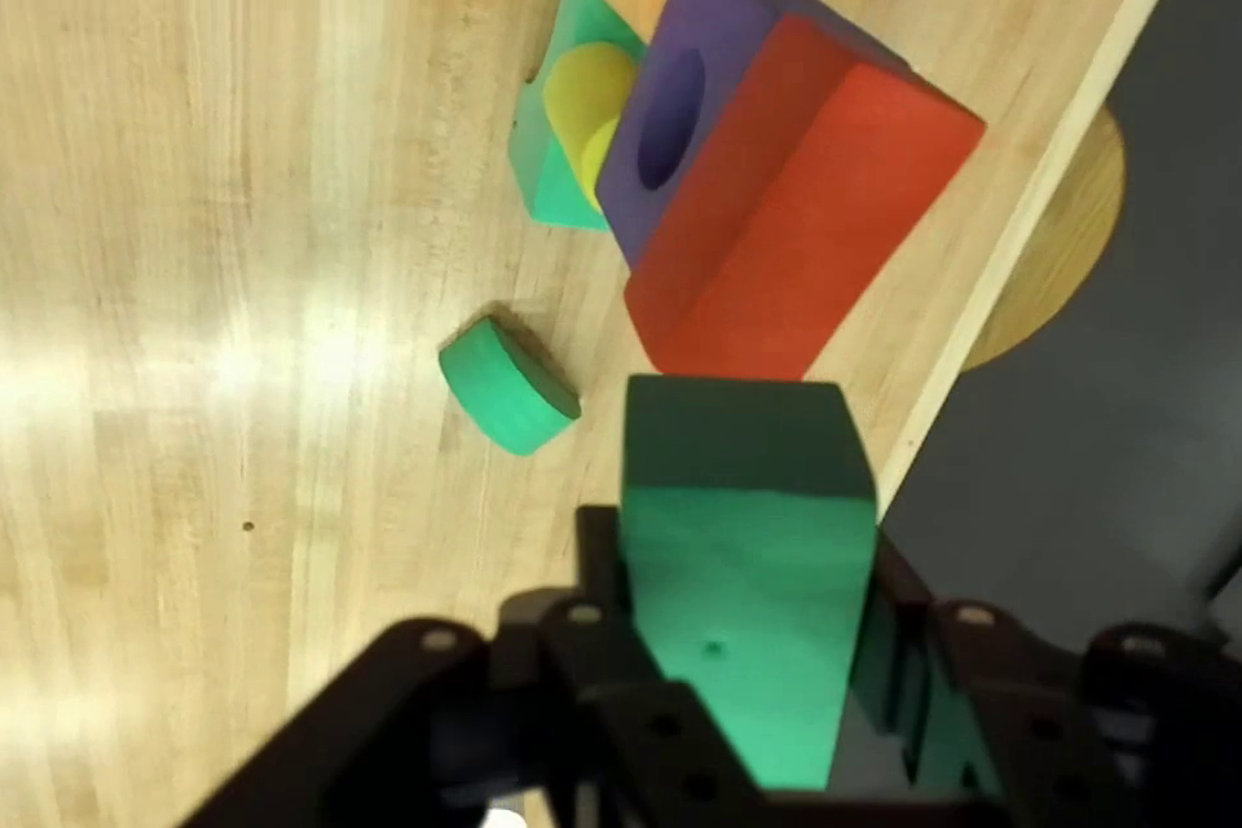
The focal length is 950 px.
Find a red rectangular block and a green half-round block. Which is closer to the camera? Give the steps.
Red rectangular block: pixel (840, 144), depth: about 18.7 cm
Green half-round block: pixel (518, 403), depth: about 48.9 cm
Compare the depths: 18.7 < 48.9
Answer: red rectangular block
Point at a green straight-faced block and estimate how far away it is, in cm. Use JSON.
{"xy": [747, 509], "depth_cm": 14.6}
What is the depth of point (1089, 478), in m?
2.314
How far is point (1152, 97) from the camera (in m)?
1.696
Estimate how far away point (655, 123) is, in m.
0.271
